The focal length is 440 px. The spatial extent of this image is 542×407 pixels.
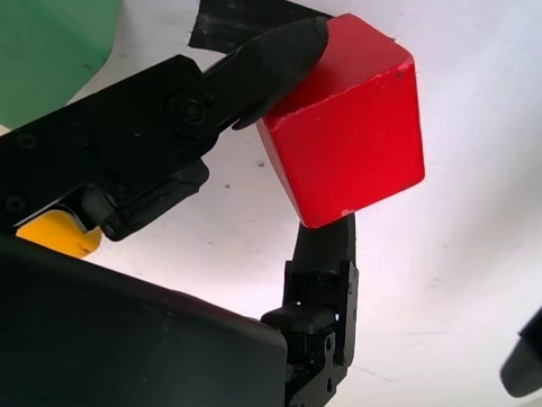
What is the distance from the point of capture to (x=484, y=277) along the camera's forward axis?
1.252ft

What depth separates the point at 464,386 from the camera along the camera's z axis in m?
0.65

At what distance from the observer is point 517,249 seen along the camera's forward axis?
351mm

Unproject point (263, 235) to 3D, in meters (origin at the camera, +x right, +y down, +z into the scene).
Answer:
(-0.005, 0.022, 0.297)

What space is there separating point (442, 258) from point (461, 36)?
19.5cm

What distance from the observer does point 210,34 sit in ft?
0.60

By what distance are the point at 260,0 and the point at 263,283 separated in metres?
0.22

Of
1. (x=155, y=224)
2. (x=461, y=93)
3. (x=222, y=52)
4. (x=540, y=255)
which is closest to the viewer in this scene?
(x=222, y=52)

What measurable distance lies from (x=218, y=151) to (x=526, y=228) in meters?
0.24

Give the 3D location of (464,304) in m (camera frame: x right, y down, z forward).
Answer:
(0.184, 0.096, 0.422)

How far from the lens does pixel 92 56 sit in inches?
5.21

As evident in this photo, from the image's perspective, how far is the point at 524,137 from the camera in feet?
0.83

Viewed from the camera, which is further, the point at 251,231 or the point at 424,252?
the point at 424,252

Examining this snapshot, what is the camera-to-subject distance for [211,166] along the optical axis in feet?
0.79

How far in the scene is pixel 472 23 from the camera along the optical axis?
196 millimetres

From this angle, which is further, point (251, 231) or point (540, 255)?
point (540, 255)

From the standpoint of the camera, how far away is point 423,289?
0.39 m

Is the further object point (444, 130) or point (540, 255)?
point (540, 255)

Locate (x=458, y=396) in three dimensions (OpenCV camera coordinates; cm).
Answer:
(29.5, 30.4, 69.3)

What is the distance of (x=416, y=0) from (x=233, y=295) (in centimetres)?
24.8

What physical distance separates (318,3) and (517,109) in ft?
0.42

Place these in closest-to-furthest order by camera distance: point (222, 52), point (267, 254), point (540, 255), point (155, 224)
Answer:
point (222, 52)
point (155, 224)
point (267, 254)
point (540, 255)

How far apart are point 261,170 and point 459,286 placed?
0.24 metres
